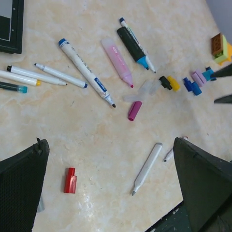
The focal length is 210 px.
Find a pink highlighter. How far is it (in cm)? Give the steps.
Location: (117, 62)
Endpoints: (105, 38), (132, 87)
Apparent span = sqrt((132 - 105)^2 + (87 - 38)^2) = 56 px
Physical span: about 10.5 cm
Depth = focal length * physical span / apparent span = 210 * 10.5 / 56 = 39.4 cm
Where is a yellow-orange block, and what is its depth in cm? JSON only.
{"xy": [230, 51], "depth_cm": 60.9}
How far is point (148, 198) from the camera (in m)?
0.351
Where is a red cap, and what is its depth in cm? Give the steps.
Location: (70, 180)
Endpoints: (69, 193), (72, 167)
Apparent span = sqrt((72 - 69)^2 + (193 - 167)^2) = 26 px
Physical span: about 3.3 cm
Depth = focal length * physical span / apparent span = 210 * 3.3 / 26 = 26.7 cm
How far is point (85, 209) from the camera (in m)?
0.291
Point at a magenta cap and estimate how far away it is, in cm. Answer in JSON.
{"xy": [135, 110], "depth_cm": 37.6}
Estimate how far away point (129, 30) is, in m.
0.425
